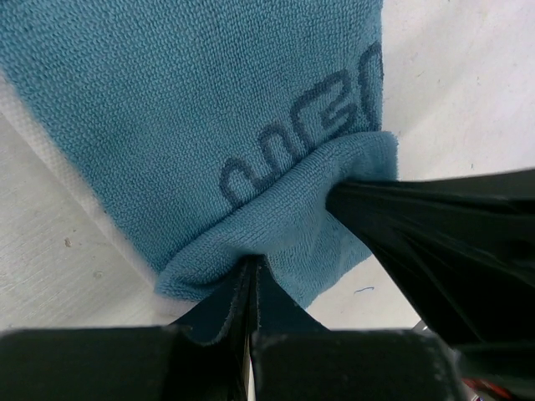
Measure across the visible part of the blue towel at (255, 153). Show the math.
True span ≈ 13.5 cm
Edge pixels: (64, 153), (395, 153)
Apparent span = 395 - 64 = 331 px
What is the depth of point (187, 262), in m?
0.126
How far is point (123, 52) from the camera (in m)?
0.092
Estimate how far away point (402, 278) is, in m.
0.138
